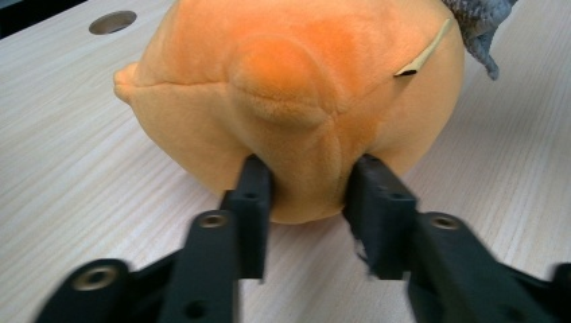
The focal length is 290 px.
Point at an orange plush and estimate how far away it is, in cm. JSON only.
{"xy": [278, 80], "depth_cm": 7.4}
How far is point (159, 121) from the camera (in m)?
0.10
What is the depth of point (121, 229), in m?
0.15
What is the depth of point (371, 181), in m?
0.08
